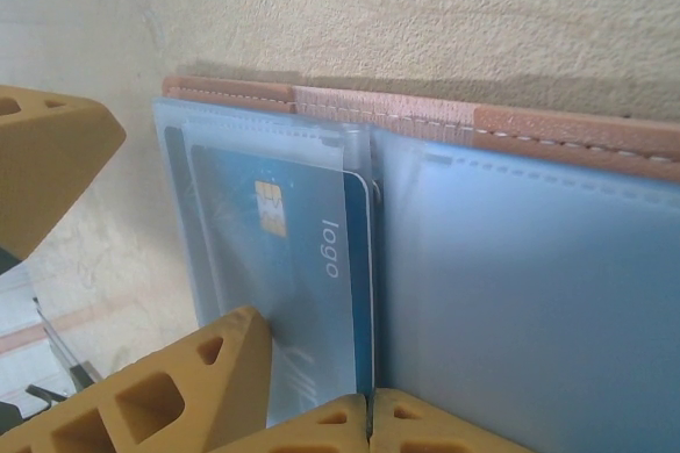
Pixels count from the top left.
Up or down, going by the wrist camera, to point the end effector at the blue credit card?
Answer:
Up.
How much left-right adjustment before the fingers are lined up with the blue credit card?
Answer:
Left 0.017m.
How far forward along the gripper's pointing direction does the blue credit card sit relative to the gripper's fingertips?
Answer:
0.013m.
